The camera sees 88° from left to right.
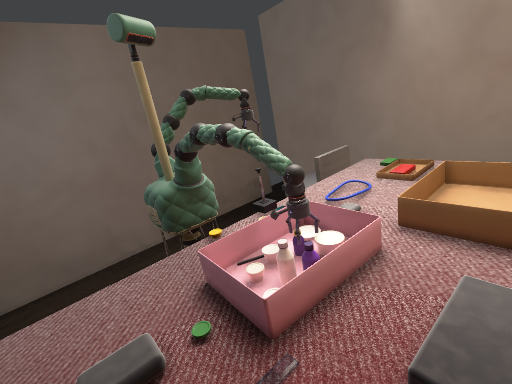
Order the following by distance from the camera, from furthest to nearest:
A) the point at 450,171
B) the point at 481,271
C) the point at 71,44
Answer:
the point at 71,44 → the point at 450,171 → the point at 481,271

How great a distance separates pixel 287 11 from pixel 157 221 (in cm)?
258.2

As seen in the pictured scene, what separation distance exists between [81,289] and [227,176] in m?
2.03

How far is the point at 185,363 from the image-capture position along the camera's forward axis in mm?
656

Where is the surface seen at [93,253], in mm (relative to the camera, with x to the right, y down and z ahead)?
(-1661, 629, 2698)

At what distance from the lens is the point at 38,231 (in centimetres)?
239.5

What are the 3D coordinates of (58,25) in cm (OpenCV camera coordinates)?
(-172.6, -145.5, 230.7)

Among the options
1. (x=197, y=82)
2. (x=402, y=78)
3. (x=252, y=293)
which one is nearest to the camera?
(x=252, y=293)

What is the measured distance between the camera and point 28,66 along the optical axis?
7.275 ft

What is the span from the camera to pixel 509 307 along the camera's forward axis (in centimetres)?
56.2

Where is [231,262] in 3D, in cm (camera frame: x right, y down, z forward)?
(-9.5, 27.3, 102.3)

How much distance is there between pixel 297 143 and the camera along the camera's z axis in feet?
10.70

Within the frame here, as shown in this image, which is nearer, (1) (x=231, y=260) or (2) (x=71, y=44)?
(1) (x=231, y=260)

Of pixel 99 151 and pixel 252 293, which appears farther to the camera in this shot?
pixel 99 151

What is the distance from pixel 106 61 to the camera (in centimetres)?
256.5

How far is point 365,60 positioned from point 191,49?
1943 millimetres

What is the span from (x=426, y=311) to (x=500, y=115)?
1.86m

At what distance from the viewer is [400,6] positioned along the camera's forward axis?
201.8 centimetres

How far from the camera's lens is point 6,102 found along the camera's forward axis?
2.16m

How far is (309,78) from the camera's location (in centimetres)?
282.9

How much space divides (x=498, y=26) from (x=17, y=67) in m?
3.54

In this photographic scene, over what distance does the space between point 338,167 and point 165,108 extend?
2010mm
